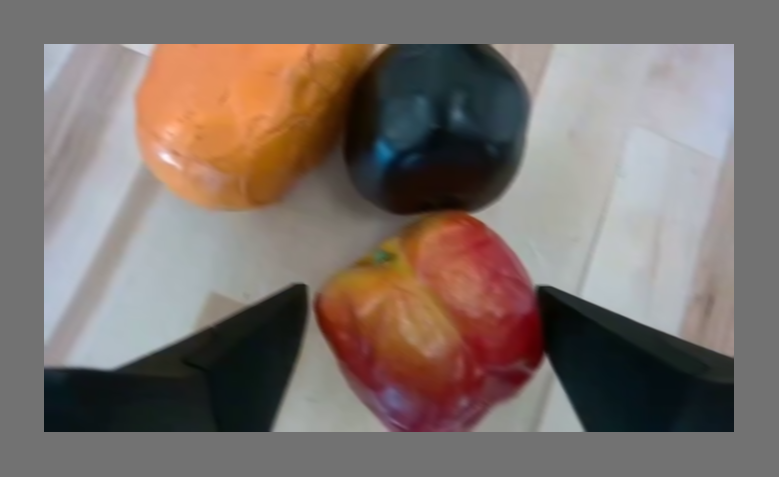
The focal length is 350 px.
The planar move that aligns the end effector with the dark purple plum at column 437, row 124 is 0.00 m right and 0.05 m up.
